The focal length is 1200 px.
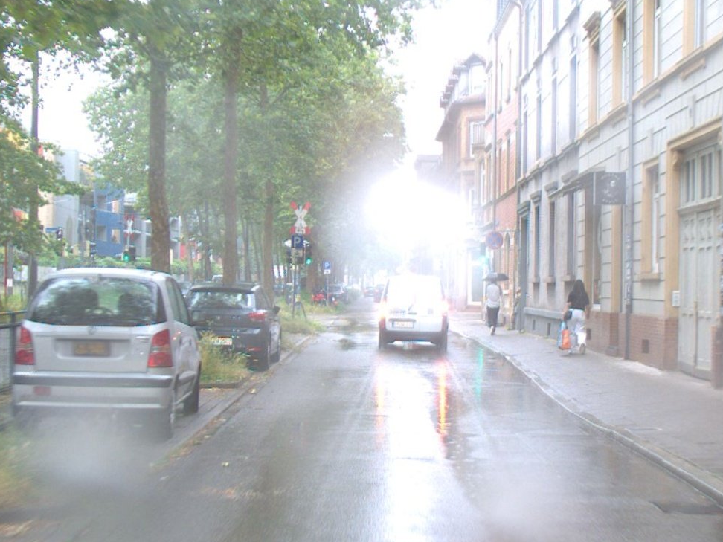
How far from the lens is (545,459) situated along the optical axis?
425 inches

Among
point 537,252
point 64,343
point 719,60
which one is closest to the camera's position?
point 64,343

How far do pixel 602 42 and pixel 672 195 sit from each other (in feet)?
23.6

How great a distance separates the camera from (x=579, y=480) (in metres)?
9.45

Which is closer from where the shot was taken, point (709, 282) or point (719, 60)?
point (719, 60)

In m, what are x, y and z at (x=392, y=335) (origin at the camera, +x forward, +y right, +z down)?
(29.38, 0.76, 1.51)

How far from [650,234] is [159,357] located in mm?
12923

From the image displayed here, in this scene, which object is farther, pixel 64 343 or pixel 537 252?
pixel 537 252

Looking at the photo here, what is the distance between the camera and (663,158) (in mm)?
20847

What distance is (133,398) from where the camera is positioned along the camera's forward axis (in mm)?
11243

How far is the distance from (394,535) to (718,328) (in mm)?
10703

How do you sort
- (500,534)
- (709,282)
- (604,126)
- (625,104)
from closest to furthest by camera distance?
1. (500,534)
2. (709,282)
3. (625,104)
4. (604,126)

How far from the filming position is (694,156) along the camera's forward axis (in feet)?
64.4

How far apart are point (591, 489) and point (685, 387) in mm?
8430

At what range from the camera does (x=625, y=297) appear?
24.8 metres

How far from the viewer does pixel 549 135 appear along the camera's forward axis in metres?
34.7

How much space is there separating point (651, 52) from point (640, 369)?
5.74 metres

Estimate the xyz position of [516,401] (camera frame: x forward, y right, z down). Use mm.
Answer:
(38230, 4970, 3979)

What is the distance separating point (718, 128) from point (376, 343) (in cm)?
1355

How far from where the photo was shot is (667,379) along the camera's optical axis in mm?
18566

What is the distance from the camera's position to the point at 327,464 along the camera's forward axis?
10323 millimetres

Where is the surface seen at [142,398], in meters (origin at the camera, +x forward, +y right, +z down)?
(11.24, -2.03, 1.13)

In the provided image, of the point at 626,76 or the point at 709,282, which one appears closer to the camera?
the point at 709,282
